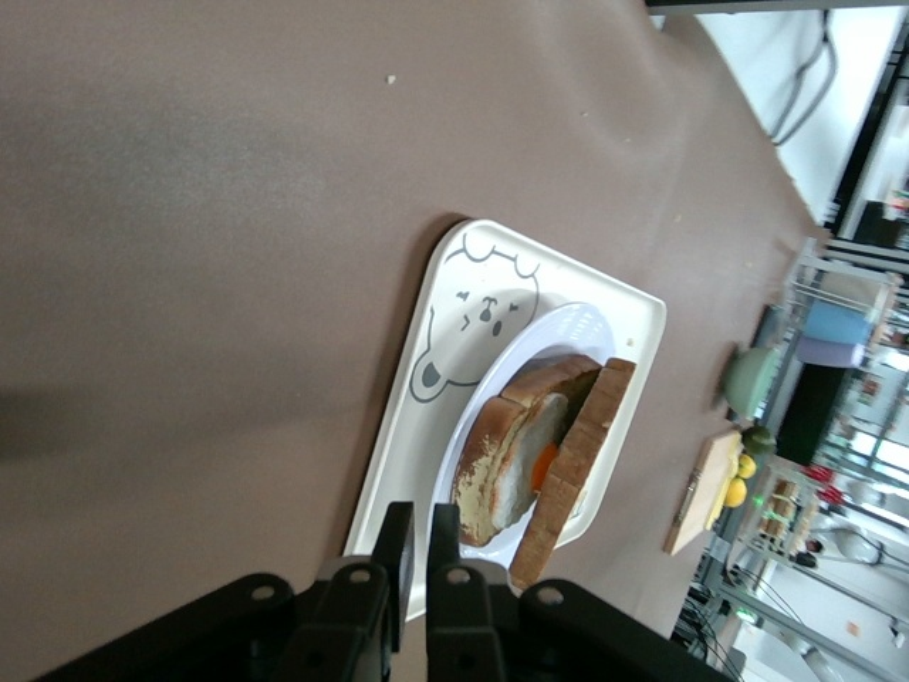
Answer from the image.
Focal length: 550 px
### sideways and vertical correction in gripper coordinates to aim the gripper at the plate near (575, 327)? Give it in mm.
Move the gripper 89 mm to the right and 57 mm up.

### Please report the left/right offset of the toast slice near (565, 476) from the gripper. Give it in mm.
65 mm to the right, more or less.

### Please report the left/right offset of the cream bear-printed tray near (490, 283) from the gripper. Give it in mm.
30 mm to the right, more or less.

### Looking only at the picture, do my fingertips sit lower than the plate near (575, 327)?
Yes.

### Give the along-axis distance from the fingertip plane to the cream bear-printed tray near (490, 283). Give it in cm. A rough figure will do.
Roughly 18 cm.

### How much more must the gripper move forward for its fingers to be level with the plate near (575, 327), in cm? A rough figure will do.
About 22 cm along the axis.

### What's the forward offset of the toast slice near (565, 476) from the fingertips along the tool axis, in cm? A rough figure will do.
Looks like 12 cm.

